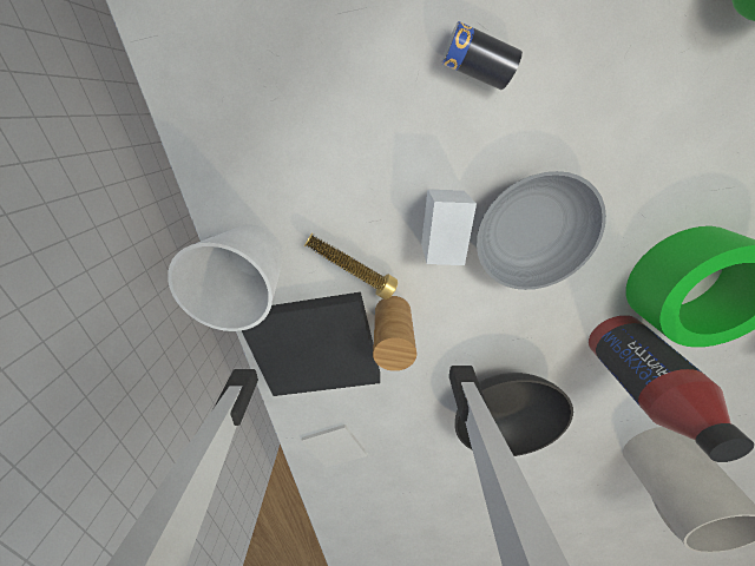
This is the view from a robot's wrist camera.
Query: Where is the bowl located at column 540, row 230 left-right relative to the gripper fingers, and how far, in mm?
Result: right: 170
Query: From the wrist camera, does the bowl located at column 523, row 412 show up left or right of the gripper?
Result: right
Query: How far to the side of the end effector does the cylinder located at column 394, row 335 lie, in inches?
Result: right: 1.1
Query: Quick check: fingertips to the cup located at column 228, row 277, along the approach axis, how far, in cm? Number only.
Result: 16.9
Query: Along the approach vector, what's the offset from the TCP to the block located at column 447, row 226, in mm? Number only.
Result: 141
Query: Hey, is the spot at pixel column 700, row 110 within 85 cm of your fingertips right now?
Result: Yes
